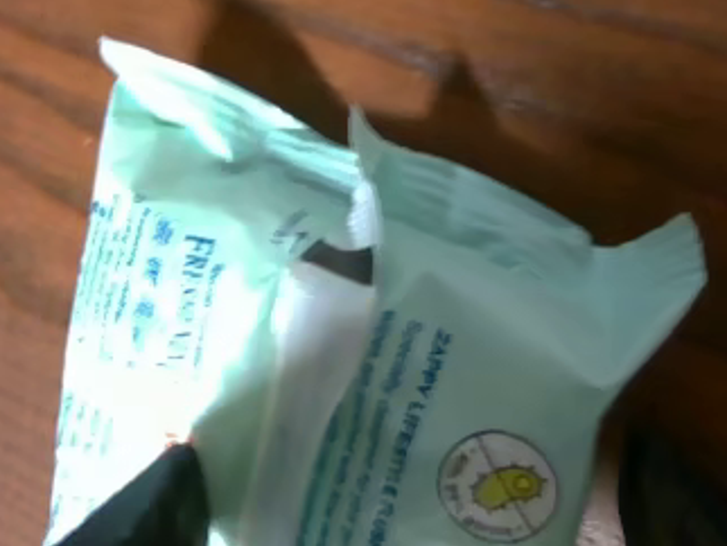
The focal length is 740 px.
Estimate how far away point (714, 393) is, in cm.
9.3
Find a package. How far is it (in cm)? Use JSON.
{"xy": [353, 321], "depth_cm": 8.1}
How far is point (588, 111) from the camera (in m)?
0.095
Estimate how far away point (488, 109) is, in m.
0.100
